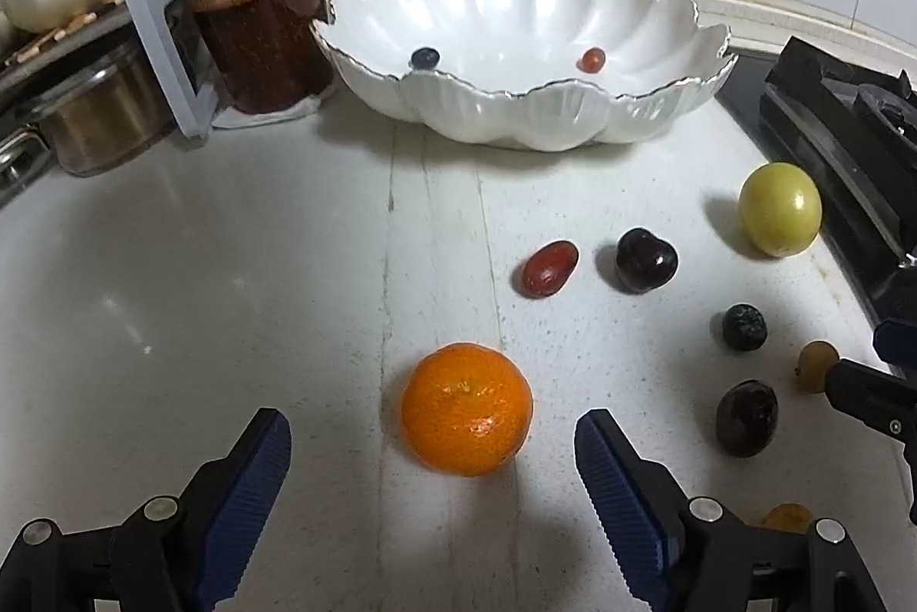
- Should the white scalloped bowl @ (507, 28) go down or up in the frame in order to reach the red oval fruit @ (554, 263)?
= down
- From the orange @ (465, 398) to the white scalloped bowl @ (507, 28): what is the 3D move in camera-relative left/right, up/down and forward/back? I need it in cm. No need to be exact. Use signs: + is right and up and forward.
= [6, 26, 23]
- Does the red oval fruit @ (554, 263) have to move farther from or closer to the camera to get to the white scalloped bowl @ (507, 28)?
= farther
- Would a finger opening of 9 centimeters be wide enough for the orange @ (465, 398)? Write 1 for yes and 0 for no.
= 1
